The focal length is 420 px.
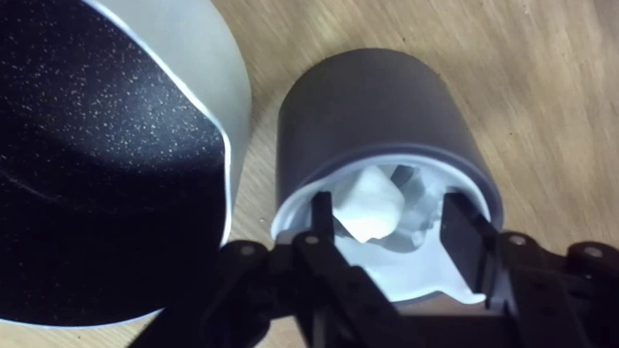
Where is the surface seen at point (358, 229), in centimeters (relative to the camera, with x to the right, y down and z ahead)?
(2.3, 2.6, 19.3)

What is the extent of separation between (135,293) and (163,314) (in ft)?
0.412

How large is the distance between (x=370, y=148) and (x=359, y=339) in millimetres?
82

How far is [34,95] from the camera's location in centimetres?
21.7

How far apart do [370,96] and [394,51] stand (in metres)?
0.043

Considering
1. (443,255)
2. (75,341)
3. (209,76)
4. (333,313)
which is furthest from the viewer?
(75,341)

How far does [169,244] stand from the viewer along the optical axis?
0.750 ft

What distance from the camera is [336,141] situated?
0.525 feet

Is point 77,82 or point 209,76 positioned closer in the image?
point 209,76

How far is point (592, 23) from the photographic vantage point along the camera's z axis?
19.7 centimetres

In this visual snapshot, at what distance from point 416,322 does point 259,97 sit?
15.3cm

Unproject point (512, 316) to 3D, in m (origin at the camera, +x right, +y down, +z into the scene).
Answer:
(0.044, 0.031, 0.092)

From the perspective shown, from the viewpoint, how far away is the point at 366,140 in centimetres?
15.4

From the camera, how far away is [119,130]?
22.8cm

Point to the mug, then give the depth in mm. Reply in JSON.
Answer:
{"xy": [373, 104], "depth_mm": 171}

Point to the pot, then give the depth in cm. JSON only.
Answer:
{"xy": [209, 44], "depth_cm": 15.8}

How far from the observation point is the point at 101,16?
193mm

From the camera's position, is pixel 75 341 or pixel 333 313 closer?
pixel 333 313

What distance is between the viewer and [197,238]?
214 millimetres
